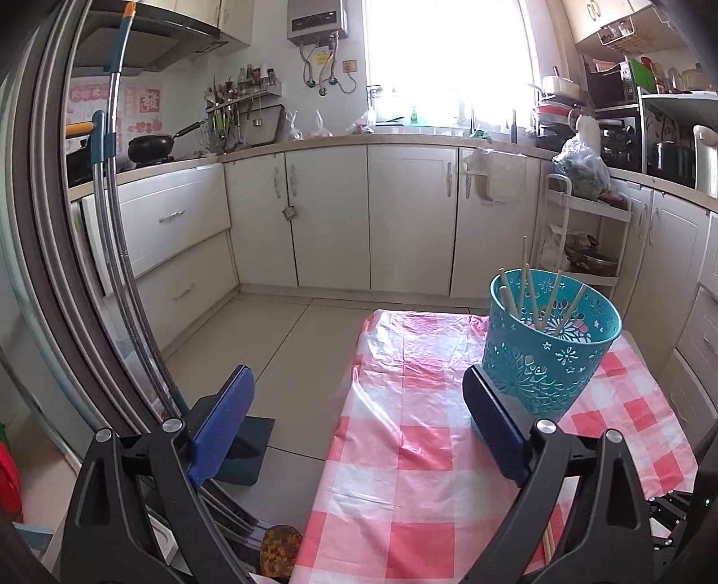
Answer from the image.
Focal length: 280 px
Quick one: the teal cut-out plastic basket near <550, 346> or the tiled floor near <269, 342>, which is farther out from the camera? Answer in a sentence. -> The more distant is the tiled floor.
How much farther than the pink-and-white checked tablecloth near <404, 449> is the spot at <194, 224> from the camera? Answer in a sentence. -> The spot at <194, 224> is farther by 30.9 in.
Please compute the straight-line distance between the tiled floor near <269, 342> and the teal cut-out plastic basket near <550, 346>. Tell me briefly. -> 42.6 in or so.
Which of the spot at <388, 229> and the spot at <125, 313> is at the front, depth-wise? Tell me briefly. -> The spot at <125, 313>, it seems.
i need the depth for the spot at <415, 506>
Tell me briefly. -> 7.2 in.
